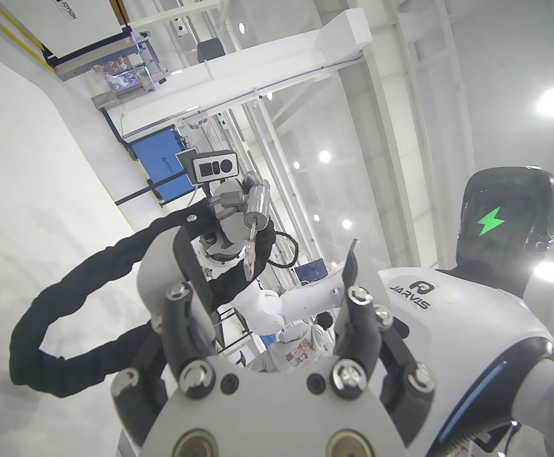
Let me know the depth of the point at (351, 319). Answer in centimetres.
7.9cm
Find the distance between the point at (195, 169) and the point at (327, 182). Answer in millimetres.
5455mm
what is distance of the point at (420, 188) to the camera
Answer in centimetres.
413.2cm
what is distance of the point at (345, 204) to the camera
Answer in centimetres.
529.8cm
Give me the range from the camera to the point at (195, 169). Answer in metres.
0.270m
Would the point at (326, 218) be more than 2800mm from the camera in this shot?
yes
